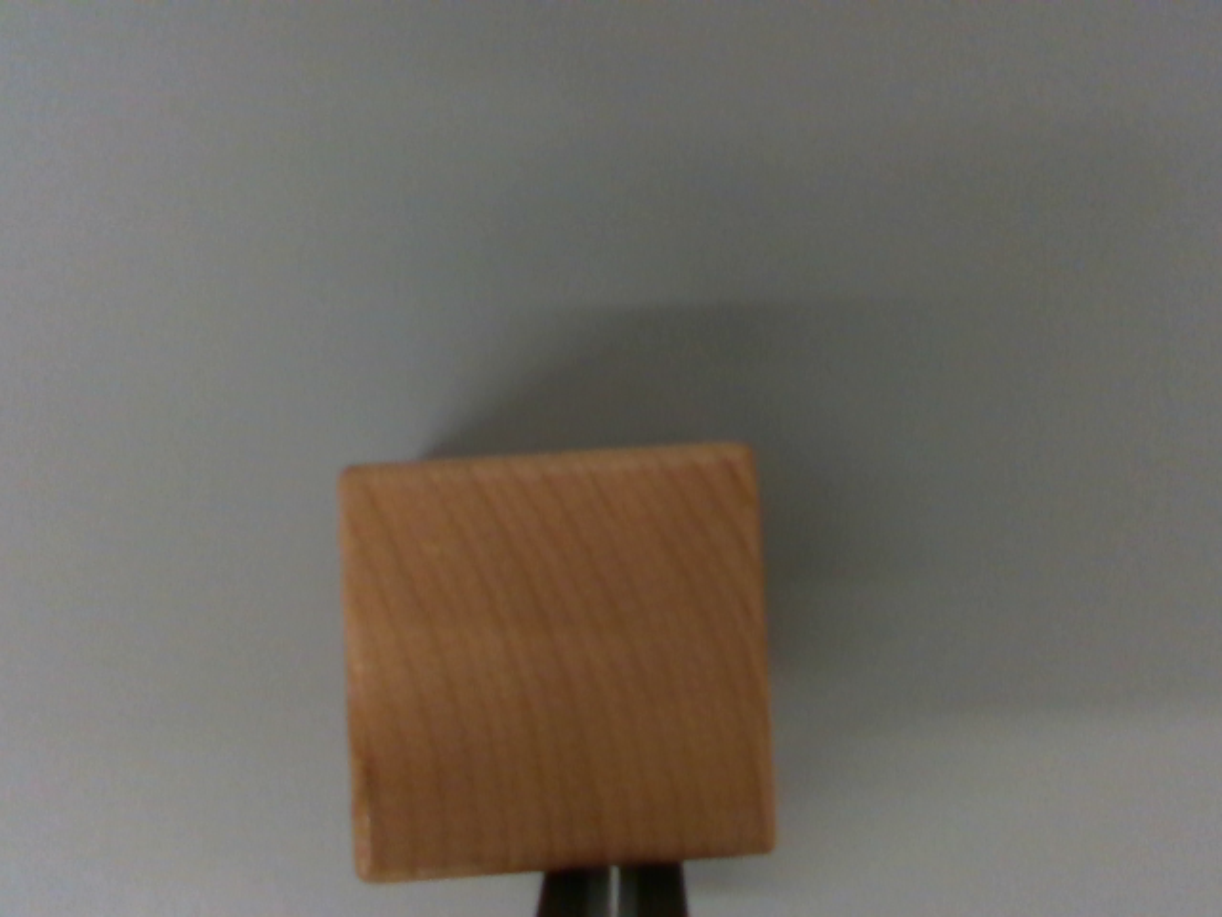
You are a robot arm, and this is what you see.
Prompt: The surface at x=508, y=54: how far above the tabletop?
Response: about 0.0 cm

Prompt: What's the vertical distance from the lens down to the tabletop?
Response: about 16.5 cm

